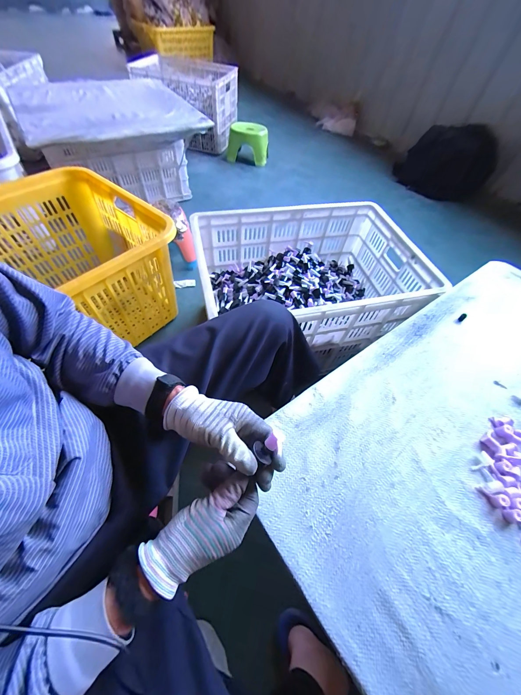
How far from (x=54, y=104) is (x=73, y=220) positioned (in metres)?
0.740

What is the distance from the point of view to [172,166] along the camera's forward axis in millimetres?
1434

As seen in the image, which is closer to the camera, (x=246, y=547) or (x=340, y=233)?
(x=246, y=547)

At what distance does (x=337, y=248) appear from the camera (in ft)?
3.609

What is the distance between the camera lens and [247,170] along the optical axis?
1.880 metres

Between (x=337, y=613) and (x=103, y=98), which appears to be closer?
(x=337, y=613)

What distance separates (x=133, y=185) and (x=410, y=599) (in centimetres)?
184.0

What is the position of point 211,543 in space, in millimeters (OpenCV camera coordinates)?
(-52, 209, 276)

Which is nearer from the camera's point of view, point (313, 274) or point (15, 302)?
point (15, 302)

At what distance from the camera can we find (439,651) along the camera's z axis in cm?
30.9

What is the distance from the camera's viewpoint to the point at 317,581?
33.8 cm

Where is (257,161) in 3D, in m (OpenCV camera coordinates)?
(-0.023, -1.271, 1.764)

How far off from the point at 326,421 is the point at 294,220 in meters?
0.748

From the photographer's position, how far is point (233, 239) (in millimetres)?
923

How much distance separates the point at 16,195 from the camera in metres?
0.887

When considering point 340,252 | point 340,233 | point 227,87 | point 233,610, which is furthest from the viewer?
point 227,87

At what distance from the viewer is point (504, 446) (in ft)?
1.461

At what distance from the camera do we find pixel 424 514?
388mm

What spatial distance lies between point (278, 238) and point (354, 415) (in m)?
0.740

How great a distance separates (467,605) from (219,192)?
81.68 inches

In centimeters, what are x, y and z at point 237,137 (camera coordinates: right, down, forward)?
(-16.3, -149.0, 183.0)

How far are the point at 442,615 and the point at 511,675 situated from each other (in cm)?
8.2

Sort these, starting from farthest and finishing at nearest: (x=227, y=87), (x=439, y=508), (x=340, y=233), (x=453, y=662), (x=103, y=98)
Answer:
(x=227, y=87) → (x=103, y=98) → (x=340, y=233) → (x=439, y=508) → (x=453, y=662)
